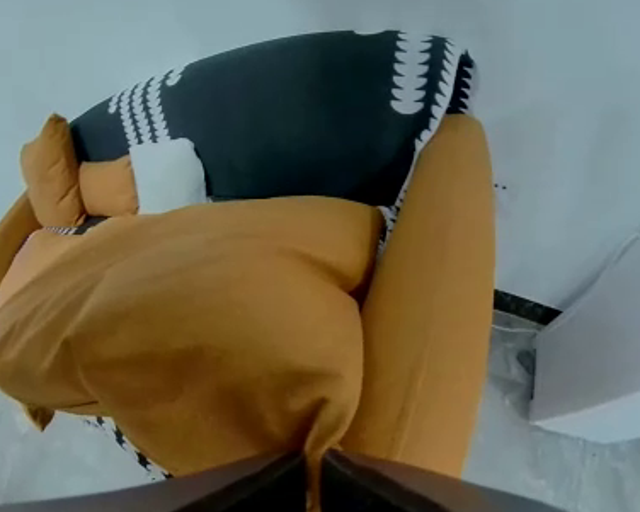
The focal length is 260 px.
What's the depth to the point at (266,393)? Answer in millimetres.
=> 113mm
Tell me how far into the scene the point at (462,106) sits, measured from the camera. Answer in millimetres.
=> 395mm
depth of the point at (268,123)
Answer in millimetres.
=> 461mm
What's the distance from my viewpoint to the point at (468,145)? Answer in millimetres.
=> 323mm
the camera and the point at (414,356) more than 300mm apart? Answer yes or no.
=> no
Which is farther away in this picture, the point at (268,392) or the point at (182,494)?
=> the point at (268,392)
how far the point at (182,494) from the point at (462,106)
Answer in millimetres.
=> 552mm
